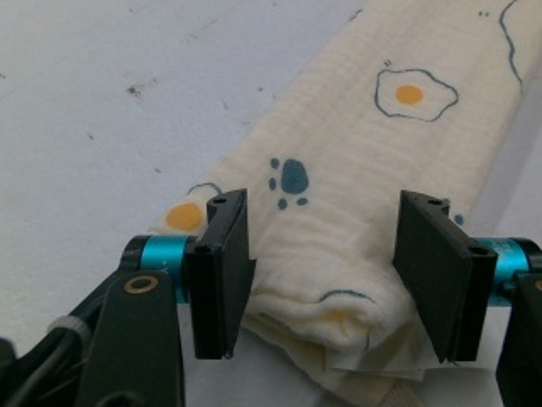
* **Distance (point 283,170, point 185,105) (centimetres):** 5.9
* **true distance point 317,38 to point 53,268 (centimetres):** 14.5
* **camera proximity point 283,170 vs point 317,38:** point 283,170
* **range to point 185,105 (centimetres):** 15.1
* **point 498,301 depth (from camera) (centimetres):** 7.2
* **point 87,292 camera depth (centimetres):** 11.2
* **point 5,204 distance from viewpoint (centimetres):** 12.8
